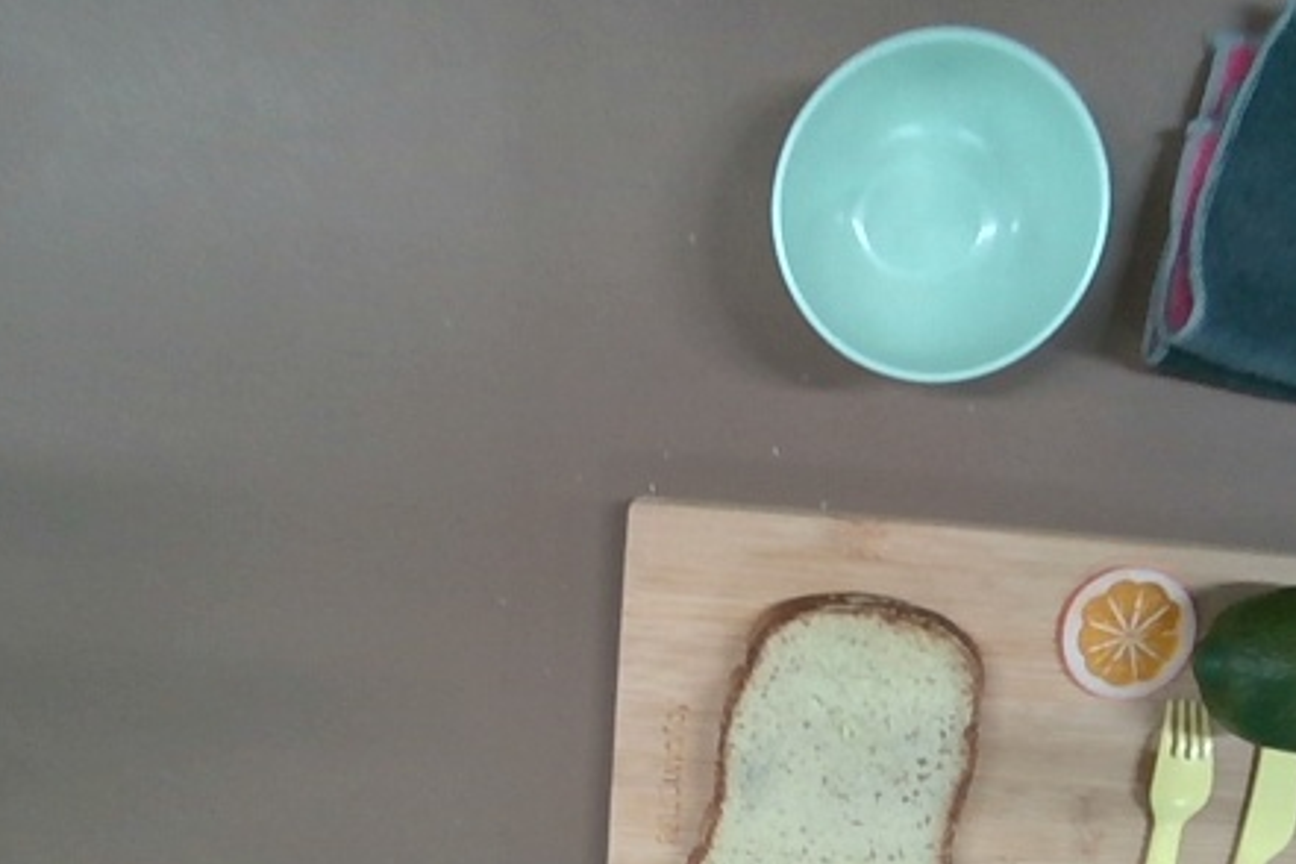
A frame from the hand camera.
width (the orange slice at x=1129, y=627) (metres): 0.057
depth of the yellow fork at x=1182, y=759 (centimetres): 48.7
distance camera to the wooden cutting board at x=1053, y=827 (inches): 20.0
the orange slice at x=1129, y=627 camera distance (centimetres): 47.8
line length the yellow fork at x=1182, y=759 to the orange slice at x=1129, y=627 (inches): 2.5
